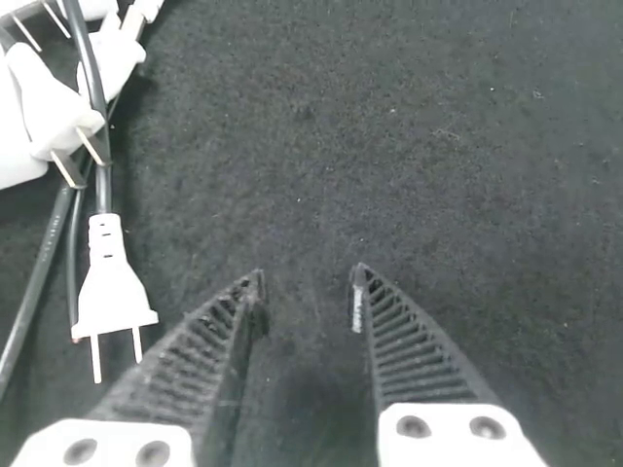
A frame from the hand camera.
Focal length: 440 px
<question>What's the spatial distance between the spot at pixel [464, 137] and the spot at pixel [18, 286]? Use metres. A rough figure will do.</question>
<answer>Around 0.17 metres.</answer>
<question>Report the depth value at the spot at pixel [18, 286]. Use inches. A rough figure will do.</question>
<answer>Approximately 6 inches.</answer>
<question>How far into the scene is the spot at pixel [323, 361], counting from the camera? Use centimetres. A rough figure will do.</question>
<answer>15 centimetres or so.</answer>
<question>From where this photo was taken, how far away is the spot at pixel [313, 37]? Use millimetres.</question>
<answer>It's roughly 189 millimetres from the lens.</answer>
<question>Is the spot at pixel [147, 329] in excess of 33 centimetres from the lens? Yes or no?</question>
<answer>no</answer>
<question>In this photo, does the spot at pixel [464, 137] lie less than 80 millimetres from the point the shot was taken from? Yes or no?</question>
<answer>no</answer>
